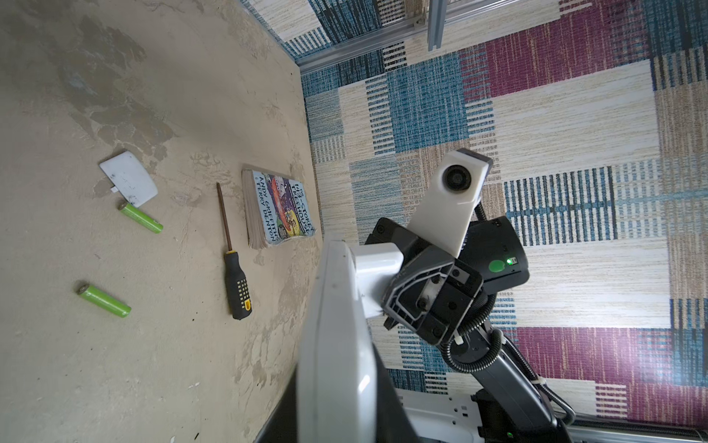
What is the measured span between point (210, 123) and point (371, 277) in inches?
13.99

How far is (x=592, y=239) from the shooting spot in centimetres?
58.4

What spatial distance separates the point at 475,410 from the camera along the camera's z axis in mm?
410

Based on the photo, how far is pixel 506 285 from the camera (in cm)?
25.2

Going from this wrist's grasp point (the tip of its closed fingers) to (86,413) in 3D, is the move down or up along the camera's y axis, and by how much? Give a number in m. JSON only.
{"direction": "down", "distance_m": 0.107}

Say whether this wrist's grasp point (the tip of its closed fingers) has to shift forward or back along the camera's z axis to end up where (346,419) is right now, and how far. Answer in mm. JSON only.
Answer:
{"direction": "back", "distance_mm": 43}

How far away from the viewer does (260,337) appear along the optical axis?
42.8 centimetres

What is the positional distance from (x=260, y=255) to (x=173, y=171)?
0.199 metres

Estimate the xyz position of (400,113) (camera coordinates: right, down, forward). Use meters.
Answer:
(0.171, -0.268, 0.704)

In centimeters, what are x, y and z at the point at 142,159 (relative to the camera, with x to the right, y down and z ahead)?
(-21.9, -5.6, 27.5)

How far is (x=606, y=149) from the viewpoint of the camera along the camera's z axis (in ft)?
1.847

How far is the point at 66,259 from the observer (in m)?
0.207

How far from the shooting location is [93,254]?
22.4 cm

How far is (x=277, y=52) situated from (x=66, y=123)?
50.8cm

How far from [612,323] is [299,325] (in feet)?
2.428

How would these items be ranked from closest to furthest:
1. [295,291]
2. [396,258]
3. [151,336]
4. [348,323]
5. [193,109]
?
[348,323]
[396,258]
[151,336]
[193,109]
[295,291]

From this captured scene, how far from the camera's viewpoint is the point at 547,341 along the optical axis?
24.94 inches

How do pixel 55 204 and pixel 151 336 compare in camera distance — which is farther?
pixel 151 336

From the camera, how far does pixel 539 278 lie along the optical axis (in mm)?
626

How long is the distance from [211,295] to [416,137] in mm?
611

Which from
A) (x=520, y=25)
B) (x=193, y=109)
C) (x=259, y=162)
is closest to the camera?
(x=193, y=109)

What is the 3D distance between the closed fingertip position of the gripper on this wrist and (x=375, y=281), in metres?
0.061

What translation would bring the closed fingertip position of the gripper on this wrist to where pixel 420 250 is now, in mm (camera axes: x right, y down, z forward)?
(69, -22, 116)

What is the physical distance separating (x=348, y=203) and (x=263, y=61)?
41.2cm

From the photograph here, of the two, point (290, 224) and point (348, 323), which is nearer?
point (348, 323)

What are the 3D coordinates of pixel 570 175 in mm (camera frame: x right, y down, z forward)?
(550, -86, 588)

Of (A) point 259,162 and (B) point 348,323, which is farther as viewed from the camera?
(A) point 259,162
